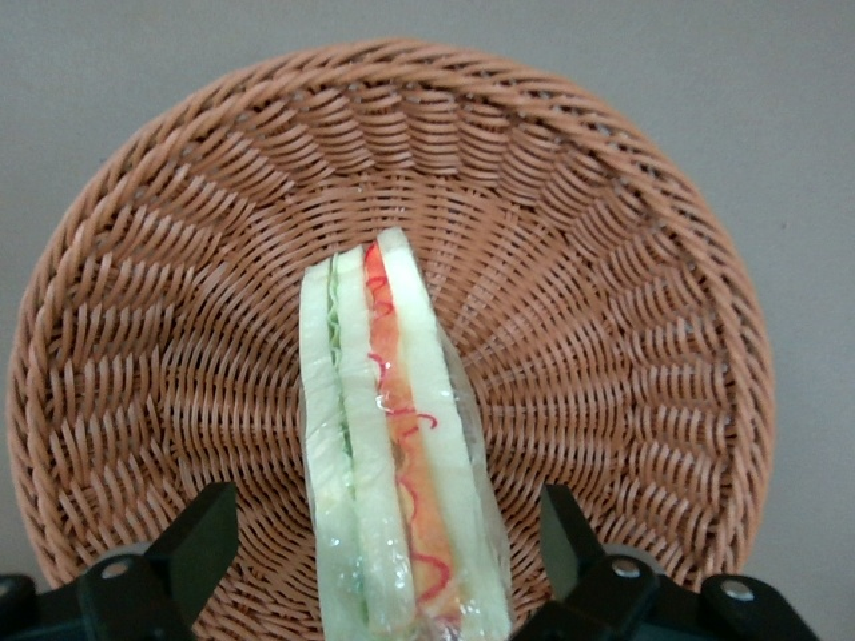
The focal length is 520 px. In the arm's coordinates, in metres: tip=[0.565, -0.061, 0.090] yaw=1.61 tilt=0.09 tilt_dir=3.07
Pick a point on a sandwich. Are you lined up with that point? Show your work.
Sandwich: pixel (394, 454)
Going straight down, the gripper lands at: (392, 493)
Gap right in the image ≈ 0.002 m
Gap up in the image ≈ 0.015 m
Image right, in the arm's axes = (cos(yaw), sin(yaw)) = (cos(1.61), sin(1.61)) = (-0.039, 0.999)
Image up, in the arm's axes = (-sin(yaw), cos(yaw)) = (-0.999, -0.039)
Move = gap right × image right + gap up × image up = 0.002 × (-0.039, 0.999) + 0.015 × (-0.999, -0.039) = (-0.015, 0.001) m
Target = tip + move = (0.565, -0.061) + (-0.015, 0.001) = (0.550, -0.060) m
Length of the move = √((-0.015)² + 0.001²) = 0.015 m
Lined up (within 0.02 m)? 0.015 < 0.02, so yes
